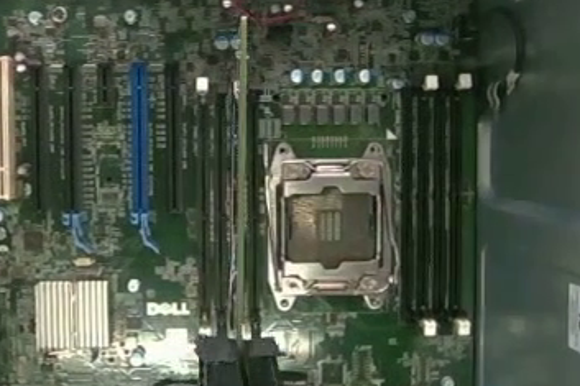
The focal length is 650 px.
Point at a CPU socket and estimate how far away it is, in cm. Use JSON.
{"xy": [331, 238], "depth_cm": 39.5}
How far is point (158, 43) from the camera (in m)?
0.394
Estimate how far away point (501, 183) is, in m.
0.371
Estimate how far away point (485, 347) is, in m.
0.389
